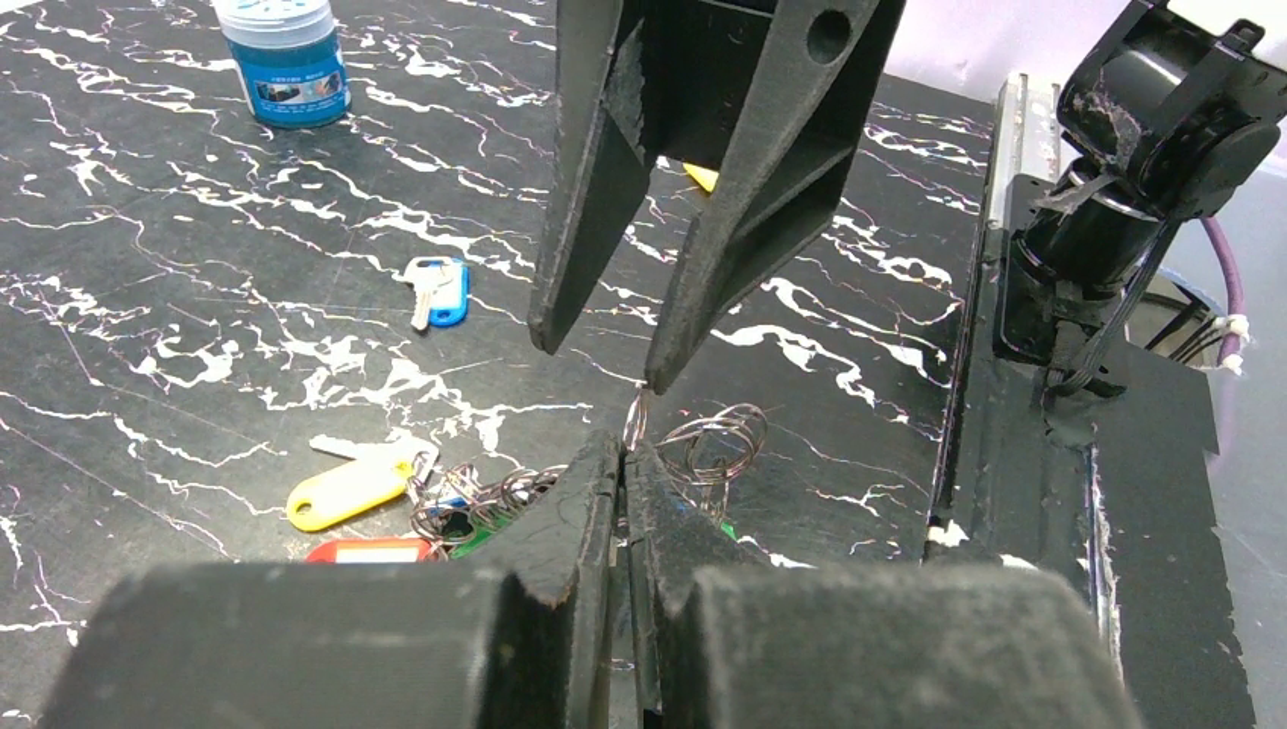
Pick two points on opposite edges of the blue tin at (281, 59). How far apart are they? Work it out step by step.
Real span ≈ 6.2 cm
Edges: (237, 70), (339, 47)
Span in pixels = sqrt((339 - 237)^2 + (70 - 47)^2) = 105 px
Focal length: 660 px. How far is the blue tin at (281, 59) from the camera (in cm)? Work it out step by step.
Distance from the camera = focal length * real span / span in pixels = 660 * 6.2 / 105 = 39.0 cm
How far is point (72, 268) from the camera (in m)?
0.324
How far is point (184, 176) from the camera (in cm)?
37.9
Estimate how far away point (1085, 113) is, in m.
0.341
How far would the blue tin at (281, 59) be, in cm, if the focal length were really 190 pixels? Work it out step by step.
Distance from the camera = focal length * real span / span in pixels = 190 * 6.2 / 105 = 11.2 cm
